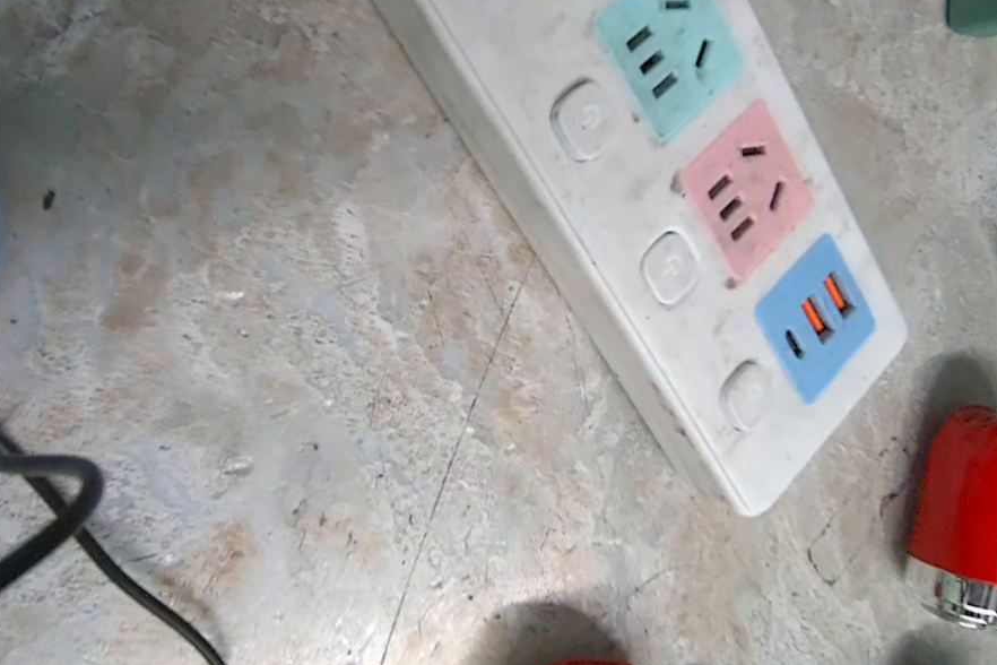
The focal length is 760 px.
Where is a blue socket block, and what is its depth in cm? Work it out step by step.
Position in the image: (817, 320)
Endpoints: (779, 359), (854, 280)
Apparent size = sqrt((854 - 779)^2 + (359 - 280)^2) = 109 px
Physical size ≈ 3.3 cm
Distance = focal length * physical size / apparent size = 760 * 3.3 / 109 = 23.0 cm
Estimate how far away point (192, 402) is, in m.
0.18
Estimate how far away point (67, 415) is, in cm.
16.7
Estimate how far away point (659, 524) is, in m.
0.23
